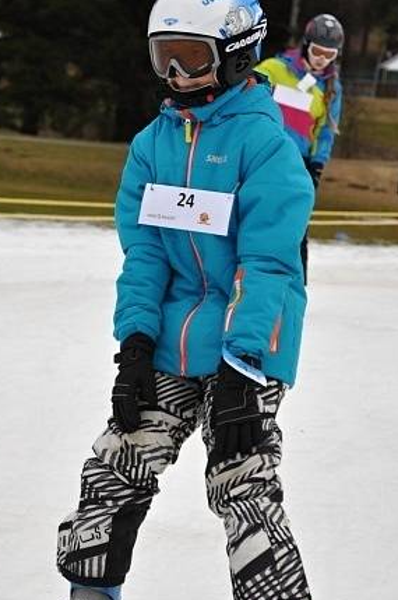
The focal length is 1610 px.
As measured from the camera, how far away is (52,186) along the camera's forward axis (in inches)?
867

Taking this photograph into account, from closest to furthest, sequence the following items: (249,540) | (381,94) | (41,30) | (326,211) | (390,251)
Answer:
1. (249,540)
2. (390,251)
3. (326,211)
4. (41,30)
5. (381,94)

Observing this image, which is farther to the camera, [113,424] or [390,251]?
[390,251]

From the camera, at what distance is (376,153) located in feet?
131

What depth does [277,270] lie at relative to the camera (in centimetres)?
401

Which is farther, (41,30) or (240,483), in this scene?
(41,30)

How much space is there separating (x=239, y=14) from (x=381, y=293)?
349 inches

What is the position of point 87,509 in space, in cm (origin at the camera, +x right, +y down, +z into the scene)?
(-29, 54, 415)

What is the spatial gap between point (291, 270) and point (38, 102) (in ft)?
111

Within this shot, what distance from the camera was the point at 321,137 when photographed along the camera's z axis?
11113 millimetres

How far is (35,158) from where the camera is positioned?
23701 mm

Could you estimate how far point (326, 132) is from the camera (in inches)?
436

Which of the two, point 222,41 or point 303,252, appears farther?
point 303,252

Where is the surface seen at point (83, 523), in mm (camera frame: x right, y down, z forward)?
(-300, 579, 4141)

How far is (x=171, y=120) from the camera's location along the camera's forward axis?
165 inches

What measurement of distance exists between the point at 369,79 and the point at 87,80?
1621 inches

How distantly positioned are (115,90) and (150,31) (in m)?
31.3

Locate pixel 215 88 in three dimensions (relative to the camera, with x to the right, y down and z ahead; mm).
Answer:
(42, -534, 4089)

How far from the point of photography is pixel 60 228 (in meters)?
15.7

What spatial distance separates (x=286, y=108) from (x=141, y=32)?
23875 mm

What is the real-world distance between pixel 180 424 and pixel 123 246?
1.71 ft

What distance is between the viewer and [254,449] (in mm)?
4051

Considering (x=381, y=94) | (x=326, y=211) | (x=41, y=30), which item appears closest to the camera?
(x=326, y=211)
